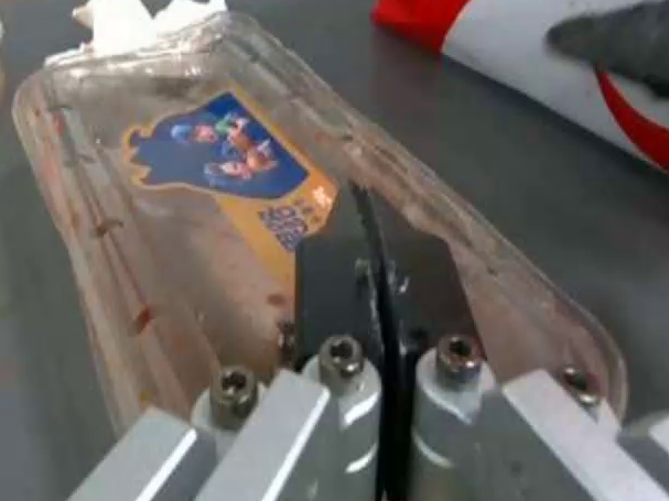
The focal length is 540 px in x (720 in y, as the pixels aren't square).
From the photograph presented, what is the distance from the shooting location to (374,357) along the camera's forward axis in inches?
3.98

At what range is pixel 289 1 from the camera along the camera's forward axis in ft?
1.242

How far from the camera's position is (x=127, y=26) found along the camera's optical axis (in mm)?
251

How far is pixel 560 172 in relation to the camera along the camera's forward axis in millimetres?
254

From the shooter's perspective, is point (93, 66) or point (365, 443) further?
point (93, 66)

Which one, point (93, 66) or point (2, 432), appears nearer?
point (2, 432)

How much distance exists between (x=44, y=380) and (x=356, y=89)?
0.641 feet

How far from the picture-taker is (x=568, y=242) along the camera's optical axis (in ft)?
0.715

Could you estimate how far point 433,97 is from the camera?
29.8cm

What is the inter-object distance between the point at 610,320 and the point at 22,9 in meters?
0.353

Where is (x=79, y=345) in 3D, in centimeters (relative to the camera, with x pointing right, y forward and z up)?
(-8.0, 16.7, -2.2)

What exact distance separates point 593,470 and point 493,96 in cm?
25.3

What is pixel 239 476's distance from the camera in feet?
0.240

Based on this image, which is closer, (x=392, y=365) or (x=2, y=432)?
(x=392, y=365)

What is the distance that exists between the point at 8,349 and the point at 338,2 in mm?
295

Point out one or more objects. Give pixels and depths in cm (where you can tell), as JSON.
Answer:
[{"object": "crumpled tissue", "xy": [139, 13], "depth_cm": 25.7}, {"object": "clear hinged tray", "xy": [227, 188]}]

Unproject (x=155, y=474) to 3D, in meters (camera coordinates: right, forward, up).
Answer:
(-0.025, 0.076, -0.024)

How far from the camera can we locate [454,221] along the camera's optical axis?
220mm
